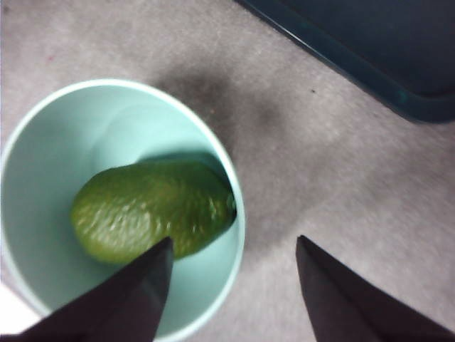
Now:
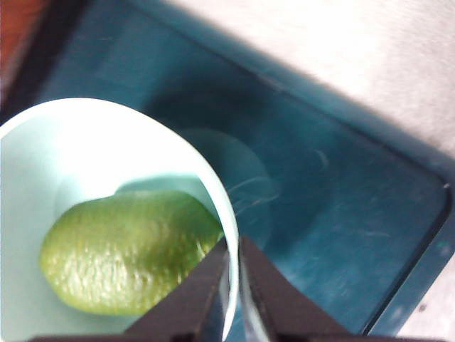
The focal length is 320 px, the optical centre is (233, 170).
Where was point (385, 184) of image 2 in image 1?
out of view
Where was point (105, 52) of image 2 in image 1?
out of view
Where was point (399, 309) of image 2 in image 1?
out of view
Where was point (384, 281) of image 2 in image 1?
out of view
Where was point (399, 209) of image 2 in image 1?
out of view
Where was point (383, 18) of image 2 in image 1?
out of view
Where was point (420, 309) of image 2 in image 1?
out of view
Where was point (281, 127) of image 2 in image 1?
out of view
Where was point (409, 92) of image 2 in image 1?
out of view
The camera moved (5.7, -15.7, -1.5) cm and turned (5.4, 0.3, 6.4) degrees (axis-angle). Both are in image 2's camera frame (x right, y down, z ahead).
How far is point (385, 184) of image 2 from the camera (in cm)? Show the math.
In image 1: out of view, so can't triangulate
Estimated depth ~ 16.5 cm
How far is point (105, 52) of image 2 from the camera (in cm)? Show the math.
In image 1: out of view, so can't triangulate
Estimated depth ~ 19.1 cm
